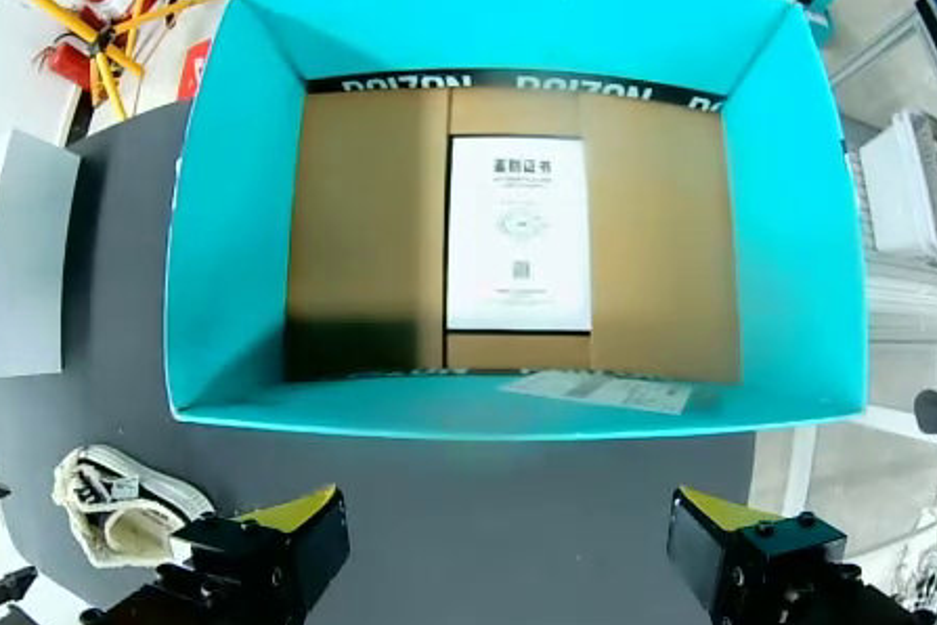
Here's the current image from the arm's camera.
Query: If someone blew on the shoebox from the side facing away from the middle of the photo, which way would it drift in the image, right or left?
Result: Right.
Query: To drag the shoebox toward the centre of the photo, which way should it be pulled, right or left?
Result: Right.
